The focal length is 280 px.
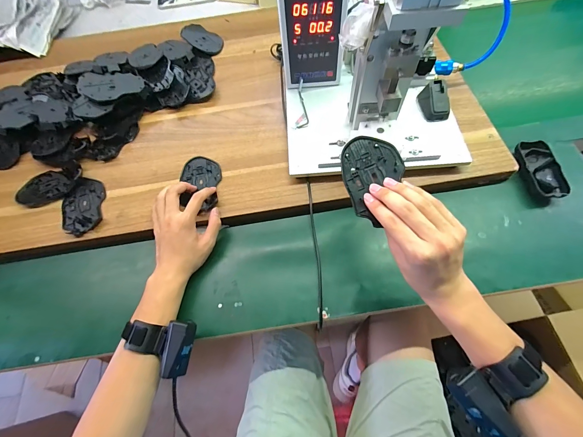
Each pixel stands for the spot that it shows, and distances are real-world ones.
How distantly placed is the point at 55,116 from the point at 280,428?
0.728 m

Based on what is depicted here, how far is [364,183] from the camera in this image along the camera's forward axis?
1.124 ft

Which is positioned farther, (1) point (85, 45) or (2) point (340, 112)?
(1) point (85, 45)

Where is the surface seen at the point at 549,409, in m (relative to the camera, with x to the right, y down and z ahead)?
(0.256, 0.189, 0.279)

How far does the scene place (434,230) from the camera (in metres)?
0.287

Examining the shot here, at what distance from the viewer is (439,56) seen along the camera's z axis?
0.621 meters

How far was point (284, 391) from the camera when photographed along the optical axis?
19.75 inches

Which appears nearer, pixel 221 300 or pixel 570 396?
pixel 570 396

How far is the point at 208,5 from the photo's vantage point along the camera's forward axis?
807mm

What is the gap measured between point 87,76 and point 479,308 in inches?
32.13

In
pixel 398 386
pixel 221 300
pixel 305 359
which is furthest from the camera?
pixel 305 359

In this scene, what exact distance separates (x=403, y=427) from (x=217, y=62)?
824mm

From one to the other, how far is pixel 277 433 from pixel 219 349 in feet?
2.188

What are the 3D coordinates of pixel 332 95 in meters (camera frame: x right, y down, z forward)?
(0.080, -0.242, 0.535)

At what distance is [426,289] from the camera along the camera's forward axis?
321mm

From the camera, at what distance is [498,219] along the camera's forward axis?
1.518ft

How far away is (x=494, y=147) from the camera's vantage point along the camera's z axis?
490mm

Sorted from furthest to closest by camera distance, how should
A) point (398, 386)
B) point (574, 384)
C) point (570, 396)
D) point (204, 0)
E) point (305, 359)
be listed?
point (204, 0) > point (574, 384) > point (305, 359) > point (398, 386) > point (570, 396)

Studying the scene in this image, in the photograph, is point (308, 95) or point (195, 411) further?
point (195, 411)

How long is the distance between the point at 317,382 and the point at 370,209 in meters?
0.408

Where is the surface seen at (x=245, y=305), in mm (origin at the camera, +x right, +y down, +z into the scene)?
(-72, 135, 438)

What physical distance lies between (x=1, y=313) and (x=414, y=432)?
27.36 inches

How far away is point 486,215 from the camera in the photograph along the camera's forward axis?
46.8 cm
